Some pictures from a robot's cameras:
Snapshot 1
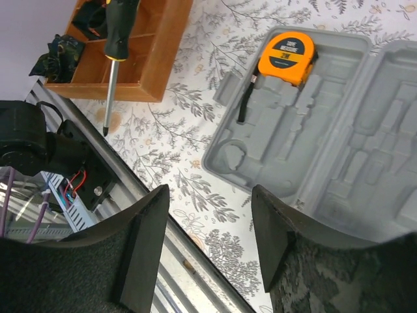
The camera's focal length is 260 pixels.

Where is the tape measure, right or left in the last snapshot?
Right

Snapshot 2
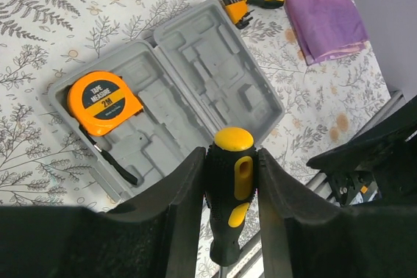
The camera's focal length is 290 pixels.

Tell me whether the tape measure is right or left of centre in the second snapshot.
Left

